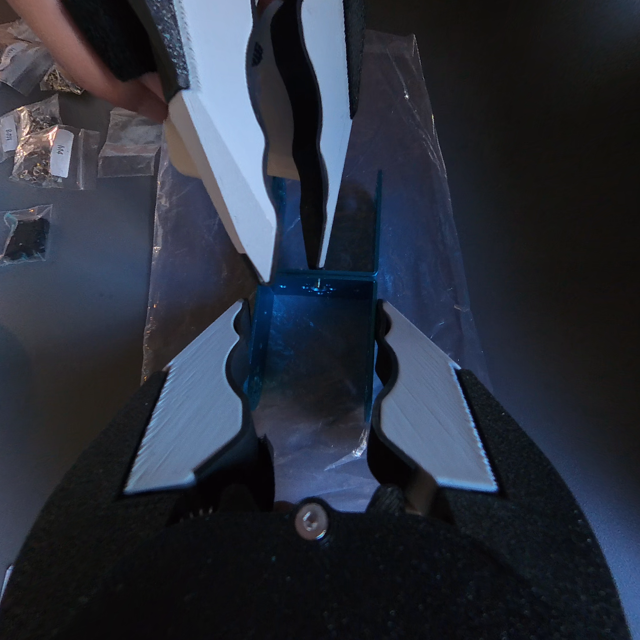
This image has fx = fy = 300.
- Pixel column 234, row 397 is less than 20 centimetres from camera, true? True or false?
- true
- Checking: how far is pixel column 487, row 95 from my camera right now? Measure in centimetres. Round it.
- It's 19 centimetres away.
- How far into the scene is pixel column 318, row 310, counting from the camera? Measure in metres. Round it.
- 0.16 metres.
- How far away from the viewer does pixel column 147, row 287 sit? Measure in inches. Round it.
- Somewhere near 7 inches.
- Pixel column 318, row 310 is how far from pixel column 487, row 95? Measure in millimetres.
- 173 millimetres
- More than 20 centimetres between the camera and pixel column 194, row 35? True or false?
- false
